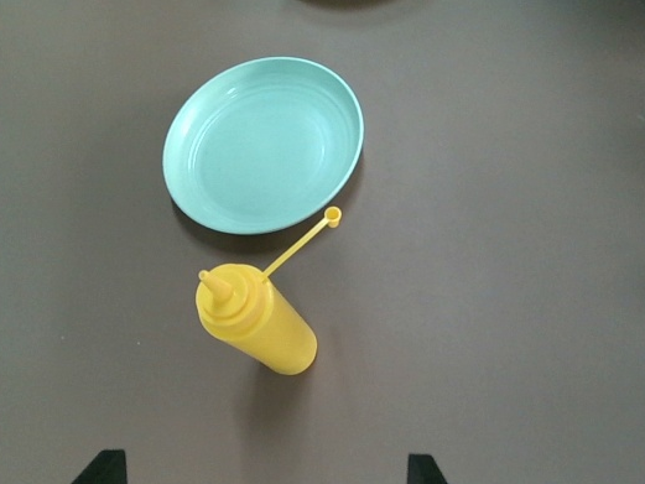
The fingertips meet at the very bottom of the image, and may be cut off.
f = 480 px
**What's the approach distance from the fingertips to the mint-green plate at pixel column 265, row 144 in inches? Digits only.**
13

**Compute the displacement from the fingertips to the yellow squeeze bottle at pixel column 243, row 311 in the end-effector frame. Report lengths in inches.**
left by 1, up by 1, forward by 4

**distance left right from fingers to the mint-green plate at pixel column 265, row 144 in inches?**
left by 1

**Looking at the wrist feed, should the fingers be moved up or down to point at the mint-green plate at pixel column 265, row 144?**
up

